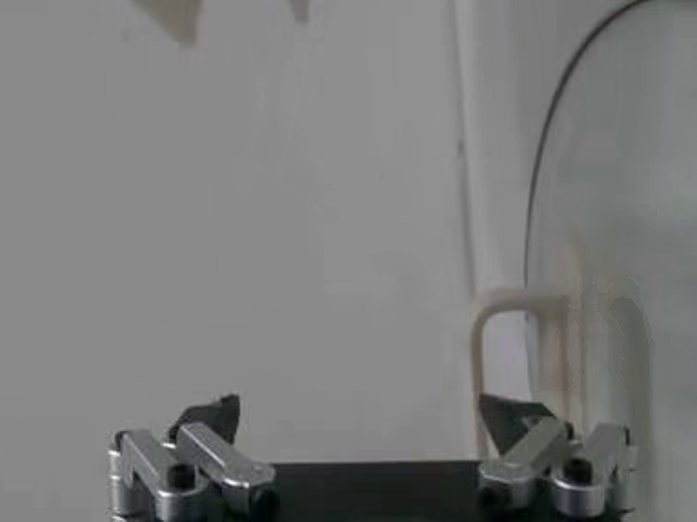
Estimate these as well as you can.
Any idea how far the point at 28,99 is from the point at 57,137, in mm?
roughly 47 mm
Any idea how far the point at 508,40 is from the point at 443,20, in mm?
roughly 186 mm
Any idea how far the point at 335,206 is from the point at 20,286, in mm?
roughly 324 mm
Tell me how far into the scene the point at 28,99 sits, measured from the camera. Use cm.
57.3 cm from the camera.
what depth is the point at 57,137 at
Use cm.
Maybe 57.5 cm.
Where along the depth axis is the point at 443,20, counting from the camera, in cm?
It's about 56.4 cm away.
